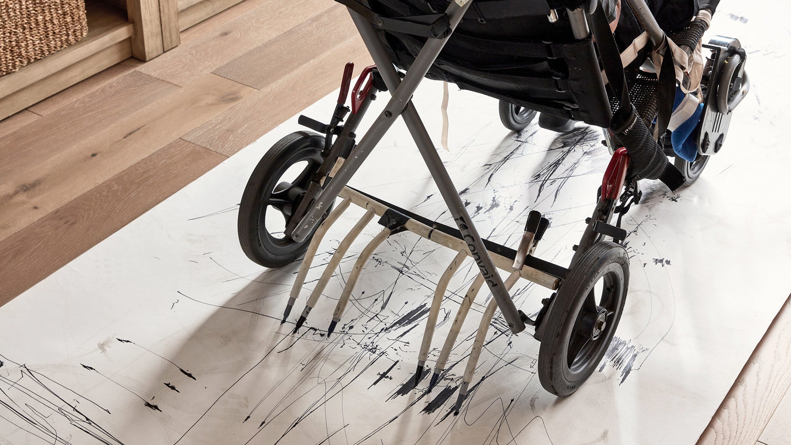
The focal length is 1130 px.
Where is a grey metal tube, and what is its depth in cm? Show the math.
Pixel: (441, 176)
Endpoints: (356, 14), (520, 330)
Span in pixels = √((520 − 356)² + (330 − 14)²) = 356 px
True span ≈ 57.4 cm
Distance from the camera = focal length × true span ÷ span in pixels = 1130 × 57.4 ÷ 356 = 182.2 cm
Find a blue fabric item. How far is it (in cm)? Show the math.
Pixel: (686, 131)
Endpoints: (679, 88), (686, 160)
Span in pixels = √((686 − 679)² + (160 − 88)²) = 72 px
True span ≈ 14.1 cm
Distance from the camera = focal length × true span ÷ span in pixels = 1130 × 14.1 ÷ 72 = 221.3 cm
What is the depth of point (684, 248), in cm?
237.1
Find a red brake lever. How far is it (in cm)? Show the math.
Pixel: (614, 174)
Endpoints: (607, 198), (623, 148)
Span in pixels = √((623 − 607)² + (198 − 148)²) = 52 px
True span ≈ 9.0 cm
Distance from the camera = focal length × true span ÷ span in pixels = 1130 × 9.0 ÷ 52 = 195.6 cm
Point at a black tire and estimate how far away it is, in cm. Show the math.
Pixel: (583, 317)
Endpoints: (552, 392), (614, 243)
Span in pixels = √((614 − 552)² + (392 − 243)²) = 161 px
True span ≈ 27.4 cm
Distance from the camera = focal length × true span ÷ span in pixels = 1130 × 27.4 ÷ 161 = 192.3 cm
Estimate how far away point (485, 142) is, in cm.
267.3
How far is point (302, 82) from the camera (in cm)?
295.3
